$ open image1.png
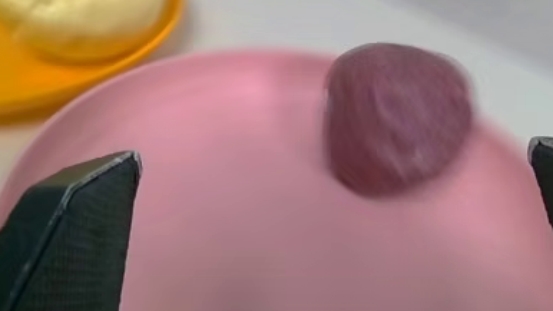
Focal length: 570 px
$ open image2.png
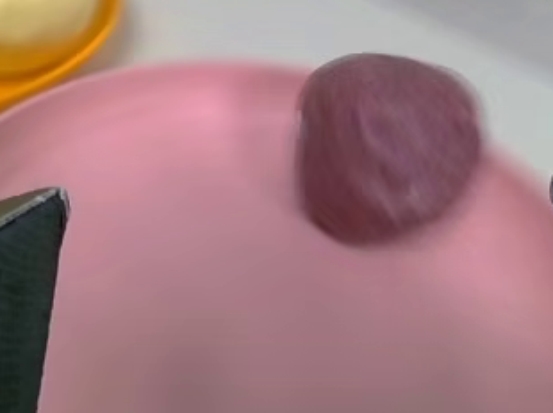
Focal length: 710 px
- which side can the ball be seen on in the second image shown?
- right
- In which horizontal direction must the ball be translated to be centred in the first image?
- left
